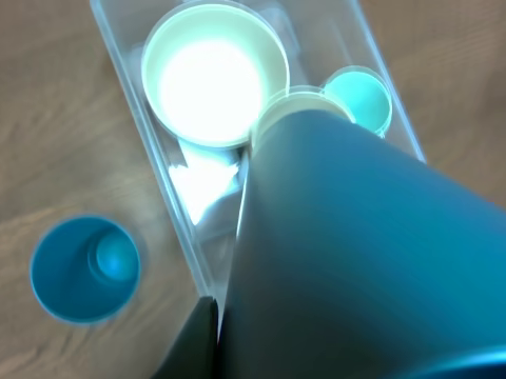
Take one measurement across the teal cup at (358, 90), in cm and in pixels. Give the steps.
Real size ≈ 7.5 cm
Endpoints: (337, 71), (390, 120)
Size in pixels = √((390 − 337)² + (120 − 71)²) = 72 px
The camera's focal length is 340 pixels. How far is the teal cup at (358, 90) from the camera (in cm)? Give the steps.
Depth = focal length × real size ÷ size in pixels = 340 × 7.5 ÷ 72 = 35.4 cm
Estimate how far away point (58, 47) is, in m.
0.473
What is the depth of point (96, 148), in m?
0.464
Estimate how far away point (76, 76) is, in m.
0.471
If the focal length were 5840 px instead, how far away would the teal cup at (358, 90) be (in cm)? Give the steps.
Depth = focal length × real size ÷ size in pixels = 5840 × 7.5 ÷ 72 = 608.3 cm
